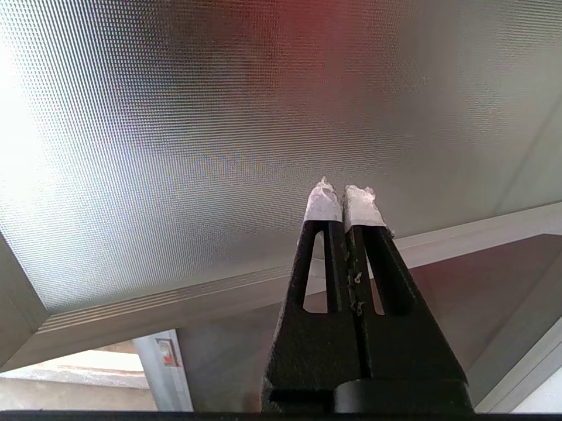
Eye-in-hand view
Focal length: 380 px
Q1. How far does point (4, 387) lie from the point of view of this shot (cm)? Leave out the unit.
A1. 109.2

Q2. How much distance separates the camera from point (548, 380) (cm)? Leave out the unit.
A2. 58.1

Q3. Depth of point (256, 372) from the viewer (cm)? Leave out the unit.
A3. 64.6

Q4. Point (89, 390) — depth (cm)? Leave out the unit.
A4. 109.8

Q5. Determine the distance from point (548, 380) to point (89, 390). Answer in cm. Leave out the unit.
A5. 113.3

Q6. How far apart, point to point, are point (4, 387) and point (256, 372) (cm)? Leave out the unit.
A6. 87.7

